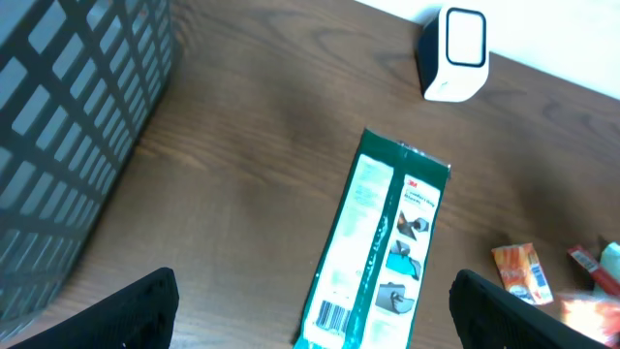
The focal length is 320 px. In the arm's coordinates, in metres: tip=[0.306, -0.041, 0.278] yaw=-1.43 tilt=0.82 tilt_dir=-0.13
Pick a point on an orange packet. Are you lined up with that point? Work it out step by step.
Orange packet: at (517, 262)
Spot straight below the gripper: (241, 282)
Offset right in the image ~ 0.351 m
Offset up in the image ~ 0.026 m
Image right, in the arm's axes = (cos(yaw), sin(yaw)) = (cos(-1.43), sin(-1.43)) = (0.140, -0.990)
Image up, in the arm's axes = (-sin(yaw), cos(yaw)) = (0.990, 0.140)
Move = offset right * image right + offset up * image up = 0.351 * (0.140, -0.990) + 0.026 * (0.990, 0.140) = (0.075, -0.344) m
Goal = tip + move = (0.306, -0.041) + (0.075, -0.344) = (0.381, -0.385) m
Distance to move = sqrt(0.075**2 + (-0.344)**2) = 0.352 m
Lined up (within 0.02 m)? 0.352 >= 0.02, so no
